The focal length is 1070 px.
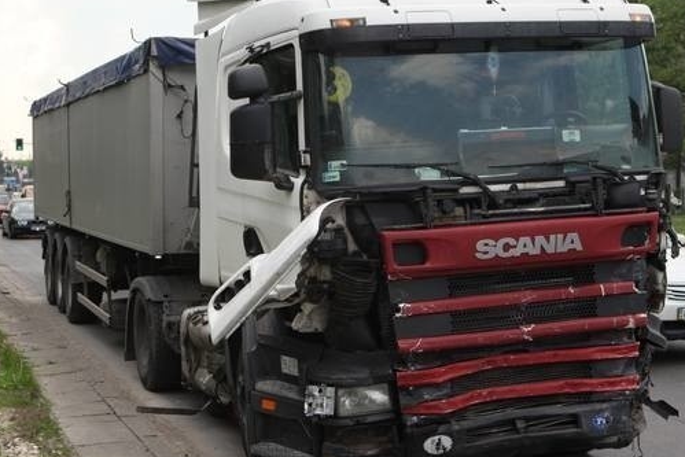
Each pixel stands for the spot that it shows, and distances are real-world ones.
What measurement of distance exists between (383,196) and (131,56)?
5247 mm

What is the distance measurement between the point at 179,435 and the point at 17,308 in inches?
353

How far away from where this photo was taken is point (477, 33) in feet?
19.0

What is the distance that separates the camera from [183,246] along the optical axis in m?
9.41

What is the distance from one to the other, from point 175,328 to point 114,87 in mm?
3119

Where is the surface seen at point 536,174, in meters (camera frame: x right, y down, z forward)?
(1.01, -0.28, 5.64)

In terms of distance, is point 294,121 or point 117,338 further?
point 117,338

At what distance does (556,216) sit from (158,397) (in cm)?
505

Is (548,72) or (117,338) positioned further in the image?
(117,338)

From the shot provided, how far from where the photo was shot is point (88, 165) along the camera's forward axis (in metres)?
12.6

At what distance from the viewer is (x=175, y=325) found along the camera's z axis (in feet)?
29.4

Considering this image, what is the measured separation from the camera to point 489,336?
5425 mm

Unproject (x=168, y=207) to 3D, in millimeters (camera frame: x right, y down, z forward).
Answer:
(-1537, -181, 9393)

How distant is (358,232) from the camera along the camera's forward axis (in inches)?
210

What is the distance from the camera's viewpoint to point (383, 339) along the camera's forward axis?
17.8ft

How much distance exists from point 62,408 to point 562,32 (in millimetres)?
5283

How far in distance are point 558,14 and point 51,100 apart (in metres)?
10.6

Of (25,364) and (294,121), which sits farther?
(25,364)

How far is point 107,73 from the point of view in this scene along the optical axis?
11.1 m

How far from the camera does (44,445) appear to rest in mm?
7120

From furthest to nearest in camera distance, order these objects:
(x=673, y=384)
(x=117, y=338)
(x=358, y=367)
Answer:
(x=117, y=338), (x=673, y=384), (x=358, y=367)

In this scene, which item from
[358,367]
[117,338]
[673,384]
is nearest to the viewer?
[358,367]

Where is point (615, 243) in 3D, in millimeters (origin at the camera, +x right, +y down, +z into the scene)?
(1392, 76, 5556)
